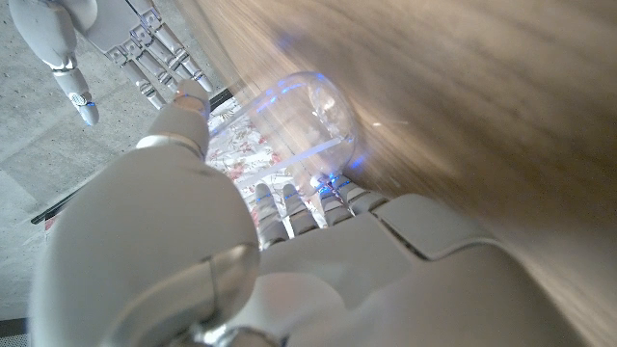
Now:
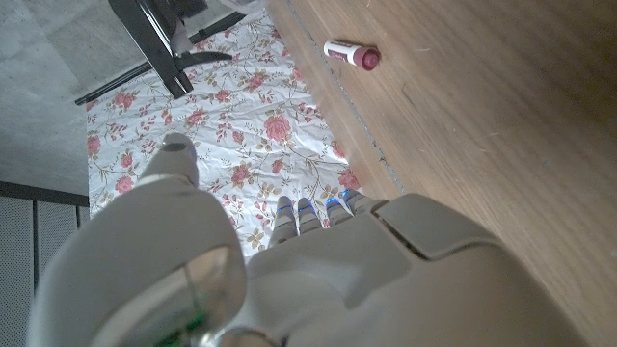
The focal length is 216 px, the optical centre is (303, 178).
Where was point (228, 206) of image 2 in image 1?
hidden
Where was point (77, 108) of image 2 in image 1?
[34, 226]
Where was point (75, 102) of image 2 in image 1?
[32, 221]
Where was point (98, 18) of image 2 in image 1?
[60, 136]
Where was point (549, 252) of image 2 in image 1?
out of view
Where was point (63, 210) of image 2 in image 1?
[13, 344]
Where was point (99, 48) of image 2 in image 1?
[61, 163]
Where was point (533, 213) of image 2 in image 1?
out of view
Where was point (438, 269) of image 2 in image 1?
on the gripper
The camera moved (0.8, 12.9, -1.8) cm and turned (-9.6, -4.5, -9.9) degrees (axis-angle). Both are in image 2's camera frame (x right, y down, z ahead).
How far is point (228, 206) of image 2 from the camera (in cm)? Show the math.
In image 1: hidden, so can't triangulate
Depth ≈ 61.3 cm
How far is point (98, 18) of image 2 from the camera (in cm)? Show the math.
In image 1: (60, 136)
Lens distortion: small, but non-square pixels can throw off triangulation
Depth ≈ 75.1 cm
